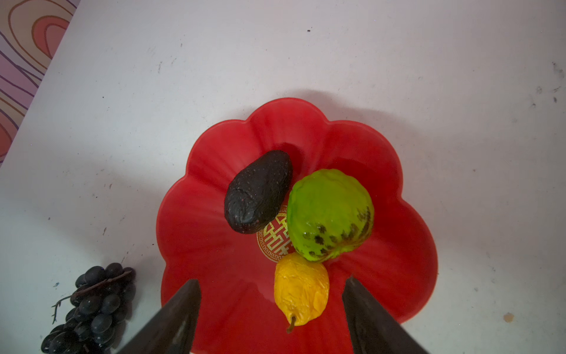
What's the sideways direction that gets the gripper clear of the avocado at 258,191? right
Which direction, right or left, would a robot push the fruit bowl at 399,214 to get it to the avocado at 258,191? left
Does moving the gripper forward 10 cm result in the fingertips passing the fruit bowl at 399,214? Yes.
